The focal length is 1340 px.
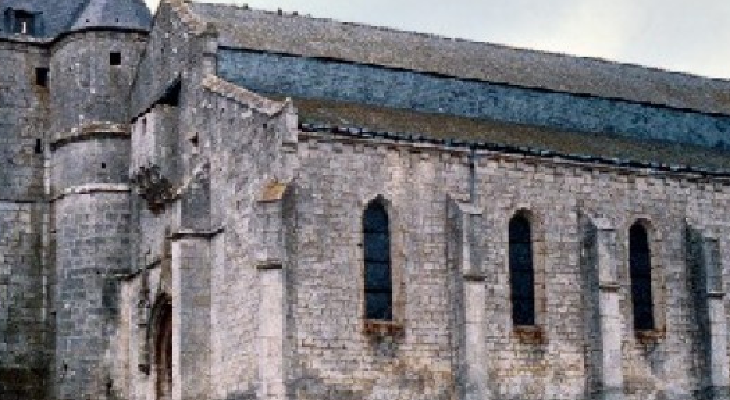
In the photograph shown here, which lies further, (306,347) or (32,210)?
(32,210)

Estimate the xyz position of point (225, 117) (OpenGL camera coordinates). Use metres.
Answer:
(-3.75, 2.23, -36.30)

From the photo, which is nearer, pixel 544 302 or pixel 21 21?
pixel 544 302

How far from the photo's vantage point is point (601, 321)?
36.9m

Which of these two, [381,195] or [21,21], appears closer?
[381,195]

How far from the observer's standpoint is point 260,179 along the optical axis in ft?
112

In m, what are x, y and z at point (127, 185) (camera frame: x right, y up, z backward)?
(-7.24, 0.45, -41.10)

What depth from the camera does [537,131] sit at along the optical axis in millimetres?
41699

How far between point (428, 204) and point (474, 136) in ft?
10.7

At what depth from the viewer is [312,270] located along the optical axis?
3385 centimetres

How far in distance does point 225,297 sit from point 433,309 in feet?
17.8

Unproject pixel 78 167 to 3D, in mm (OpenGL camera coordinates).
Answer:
(-8850, 1012, -41760)

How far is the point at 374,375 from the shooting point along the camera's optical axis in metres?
34.0

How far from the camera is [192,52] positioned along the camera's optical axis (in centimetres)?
3818

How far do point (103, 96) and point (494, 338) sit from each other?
48.9 ft

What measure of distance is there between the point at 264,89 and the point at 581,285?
10633 mm

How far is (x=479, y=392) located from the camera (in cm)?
3456

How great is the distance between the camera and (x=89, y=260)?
40.9 m

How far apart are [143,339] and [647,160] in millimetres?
15887

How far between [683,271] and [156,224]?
15.8 m

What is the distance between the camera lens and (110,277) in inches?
1606
